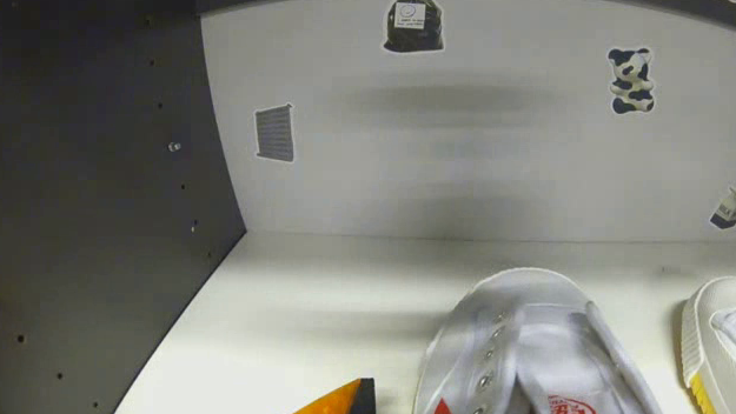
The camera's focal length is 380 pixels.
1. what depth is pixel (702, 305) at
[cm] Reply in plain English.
From the lens, pixel (702, 305) is about 14.1 cm away.
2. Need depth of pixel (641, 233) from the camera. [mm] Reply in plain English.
From where the picture was taken, pixel (641, 233) is about 247 mm away.
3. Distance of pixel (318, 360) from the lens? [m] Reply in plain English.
The distance between the lens and pixel (318, 360) is 0.191 m.
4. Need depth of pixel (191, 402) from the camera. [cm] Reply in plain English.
Pixel (191, 402) has a depth from the camera of 16.2 cm.
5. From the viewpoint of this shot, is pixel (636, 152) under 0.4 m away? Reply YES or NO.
YES
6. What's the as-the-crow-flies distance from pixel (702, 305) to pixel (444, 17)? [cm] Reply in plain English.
Pixel (702, 305) and pixel (444, 17) sit about 24.1 cm from each other.
